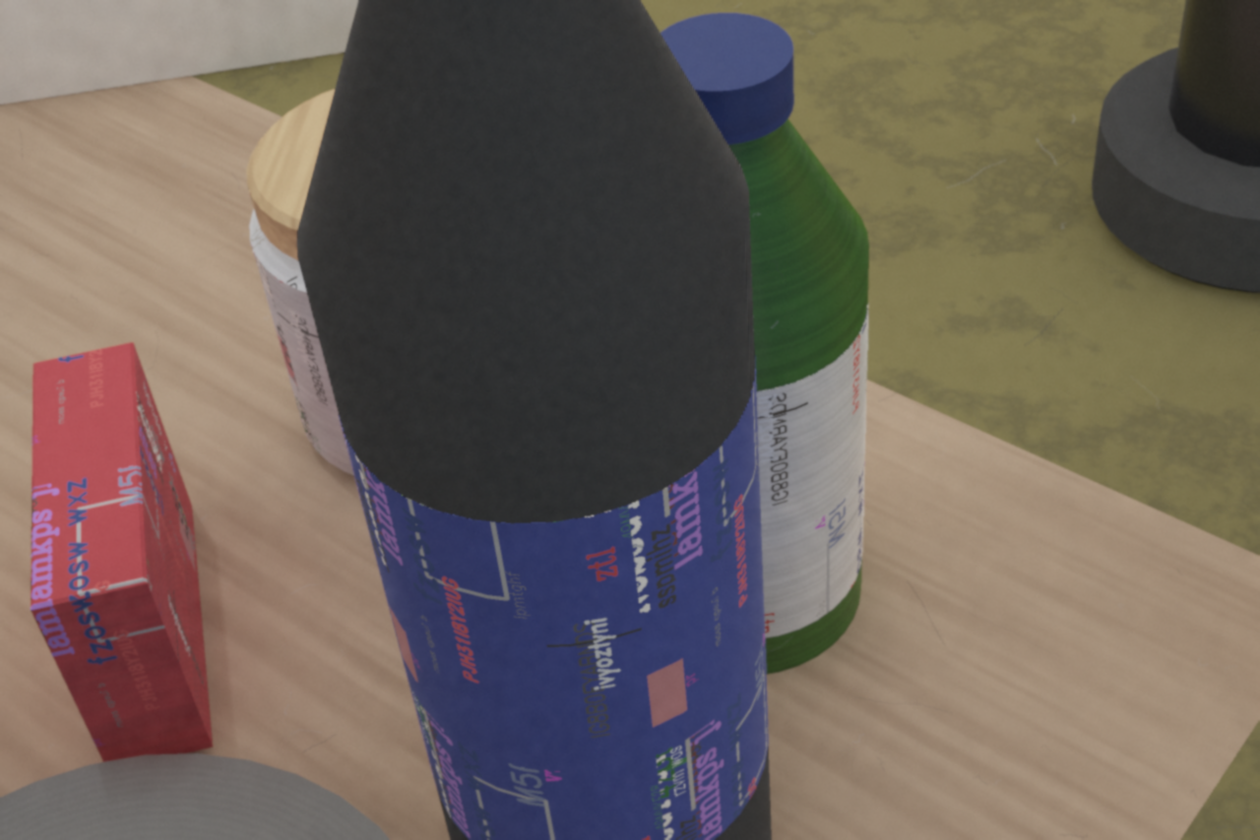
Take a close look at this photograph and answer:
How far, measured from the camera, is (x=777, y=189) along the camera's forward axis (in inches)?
14.42

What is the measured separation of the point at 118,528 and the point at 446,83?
204 millimetres

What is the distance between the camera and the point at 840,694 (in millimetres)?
445

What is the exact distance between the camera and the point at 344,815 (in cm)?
41.1

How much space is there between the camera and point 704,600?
0.319 m

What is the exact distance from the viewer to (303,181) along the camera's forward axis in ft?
1.517

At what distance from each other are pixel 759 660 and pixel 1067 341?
8.71 inches

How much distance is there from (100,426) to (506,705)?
0.169 meters

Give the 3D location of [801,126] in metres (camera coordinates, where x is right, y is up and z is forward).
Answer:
(0.062, 0.106, 0.630)

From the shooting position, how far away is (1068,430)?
50.8cm

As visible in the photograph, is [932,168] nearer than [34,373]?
No

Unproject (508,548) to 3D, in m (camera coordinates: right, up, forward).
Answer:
(-0.020, -0.022, 0.294)

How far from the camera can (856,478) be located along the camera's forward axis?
426 mm

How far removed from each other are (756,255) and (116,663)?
183mm

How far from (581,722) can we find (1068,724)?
0.160 meters

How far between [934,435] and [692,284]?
0.828 feet

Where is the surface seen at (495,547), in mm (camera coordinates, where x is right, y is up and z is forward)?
(-23, -22, 295)

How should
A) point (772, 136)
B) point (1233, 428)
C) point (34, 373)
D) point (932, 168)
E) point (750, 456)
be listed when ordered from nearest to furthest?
point (750, 456)
point (772, 136)
point (34, 373)
point (1233, 428)
point (932, 168)

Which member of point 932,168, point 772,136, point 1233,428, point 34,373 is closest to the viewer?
point 772,136

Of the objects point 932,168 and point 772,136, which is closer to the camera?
point 772,136

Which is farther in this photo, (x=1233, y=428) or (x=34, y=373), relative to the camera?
(x=1233, y=428)

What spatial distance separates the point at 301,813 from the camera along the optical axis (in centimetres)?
41.4

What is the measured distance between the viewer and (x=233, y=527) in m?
0.504
